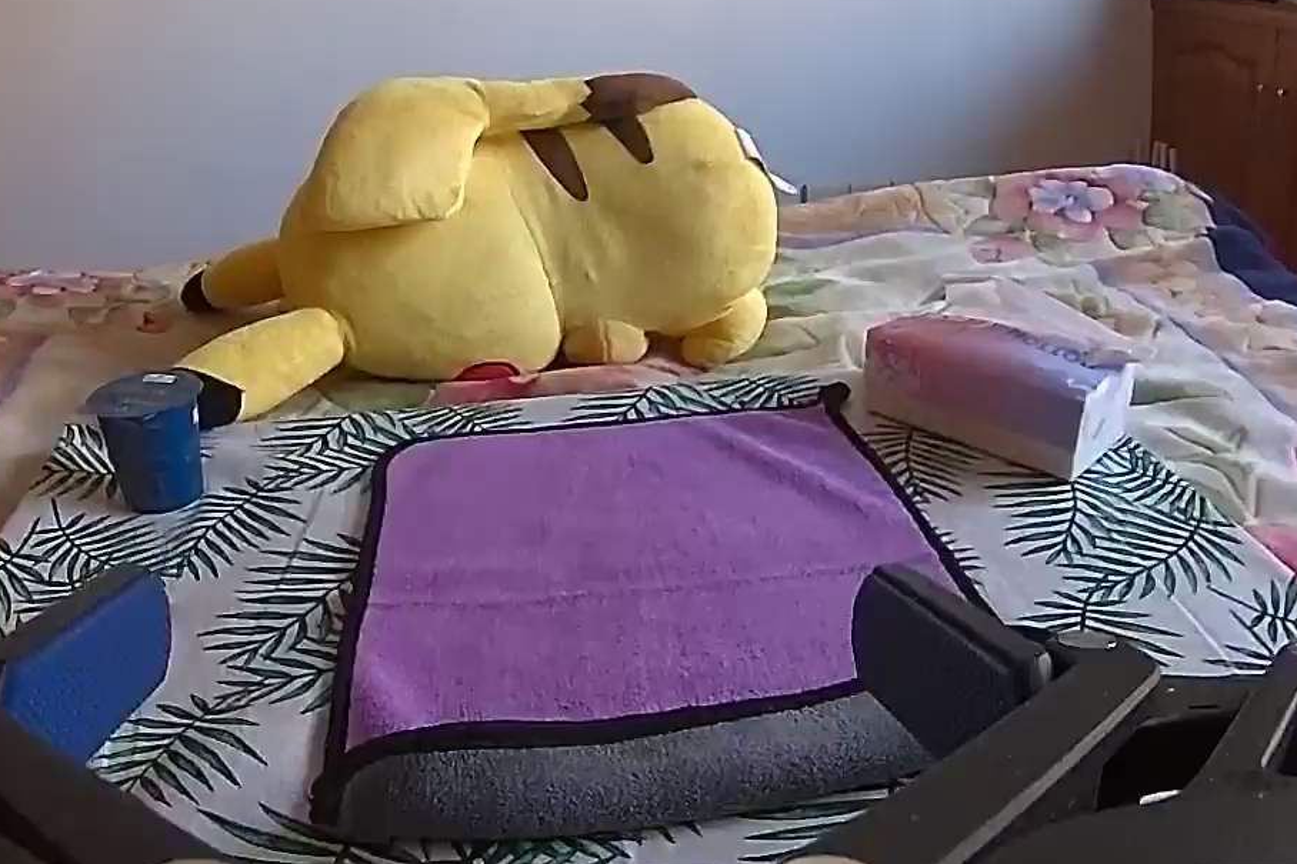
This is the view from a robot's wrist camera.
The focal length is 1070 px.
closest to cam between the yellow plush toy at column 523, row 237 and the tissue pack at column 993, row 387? The tissue pack.
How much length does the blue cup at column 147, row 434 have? Approximately 8.2 centimeters.
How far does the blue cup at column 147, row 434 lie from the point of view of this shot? Approximately 56.7 centimeters.
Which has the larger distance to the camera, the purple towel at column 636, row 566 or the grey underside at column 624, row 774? The purple towel.
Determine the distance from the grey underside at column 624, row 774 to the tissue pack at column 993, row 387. Approximately 34.9 centimeters.
